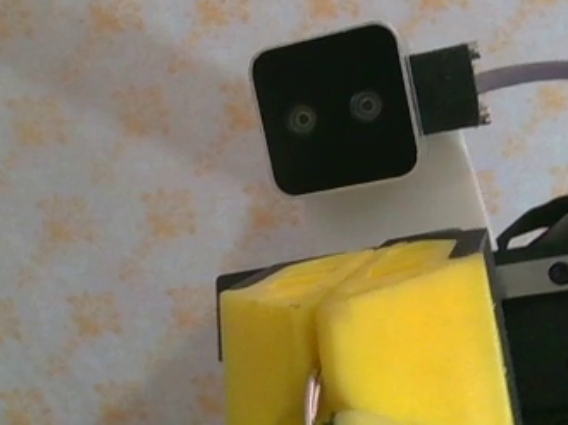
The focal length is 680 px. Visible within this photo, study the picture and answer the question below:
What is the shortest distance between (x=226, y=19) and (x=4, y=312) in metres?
0.345

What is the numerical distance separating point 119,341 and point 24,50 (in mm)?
281

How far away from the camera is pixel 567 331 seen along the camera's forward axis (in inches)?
6.46

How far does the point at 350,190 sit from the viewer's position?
19.4 cm

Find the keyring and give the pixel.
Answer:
(315, 405)

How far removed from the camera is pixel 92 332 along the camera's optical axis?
2.156 ft

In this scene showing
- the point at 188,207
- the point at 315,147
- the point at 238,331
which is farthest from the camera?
the point at 188,207

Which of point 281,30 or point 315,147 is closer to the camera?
point 315,147

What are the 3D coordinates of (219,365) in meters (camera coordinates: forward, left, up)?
(0.664, 0.062, -0.149)

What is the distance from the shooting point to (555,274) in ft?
0.561

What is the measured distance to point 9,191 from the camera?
2.049 ft

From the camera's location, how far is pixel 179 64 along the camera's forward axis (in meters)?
0.595

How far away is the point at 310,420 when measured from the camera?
9.0 cm

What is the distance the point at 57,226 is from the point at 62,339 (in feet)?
0.370

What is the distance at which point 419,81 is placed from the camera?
183 mm

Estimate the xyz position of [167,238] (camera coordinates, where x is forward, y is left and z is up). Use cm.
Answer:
(63.4, 10.7, -2.4)

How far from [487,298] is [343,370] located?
0.102 ft

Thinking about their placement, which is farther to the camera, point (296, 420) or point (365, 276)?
point (365, 276)
